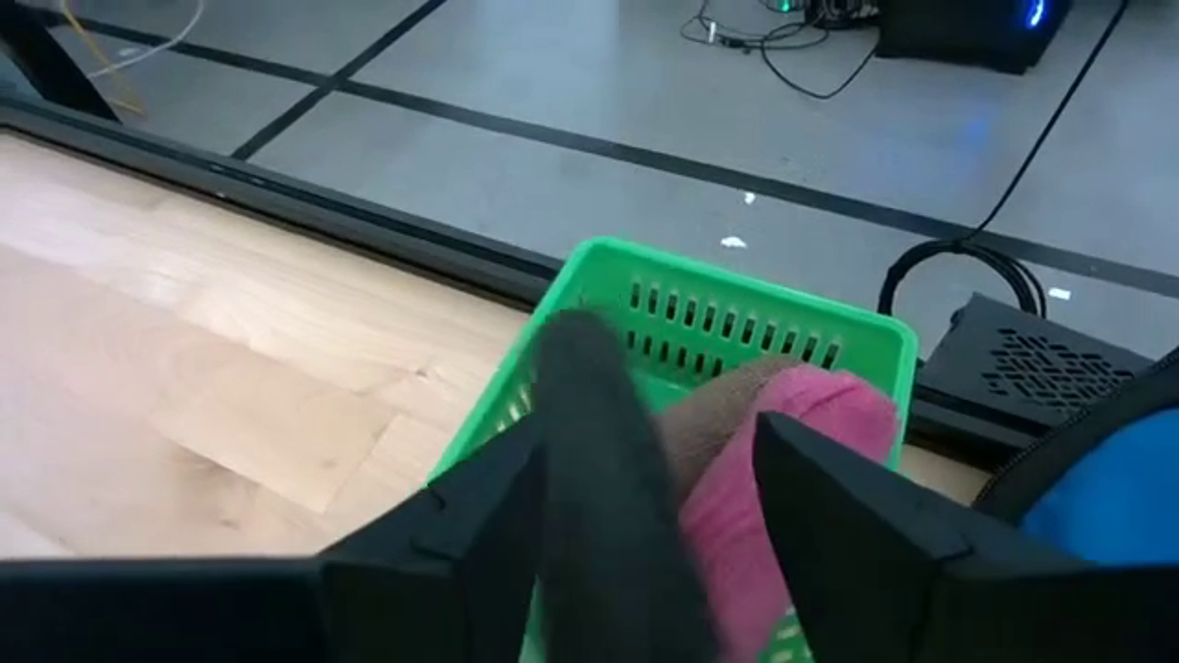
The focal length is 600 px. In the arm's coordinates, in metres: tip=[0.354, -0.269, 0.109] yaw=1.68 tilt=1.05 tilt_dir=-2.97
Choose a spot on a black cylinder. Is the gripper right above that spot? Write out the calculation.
Black cylinder: at (608, 442)
Spot straight below the gripper: (652, 483)
Error right in the image ≈ -0.009 m
Error up in the image ≈ 0.011 m
Image right, in the arm's axes = (cos(yaw), sin(yaw)) = (cos(1.68), sin(1.68)) = (-0.109, 0.994)
Image up, in the arm's axes = (-sin(yaw), cos(yaw)) = (-0.994, -0.109)
Move = error right × image right + error up × image up = -0.009 × (-0.109, 0.994) + 0.011 × (-0.994, -0.109) = (-0.010, -0.010) m
Target = tip + move = (0.354, -0.269) + (-0.010, -0.010) = (0.344, -0.279) m
Distance to move = √((-0.010)² + (-0.010)²) = 0.014 m
Lined up (within 0.02 m)? 0.014 < 0.02, so yes
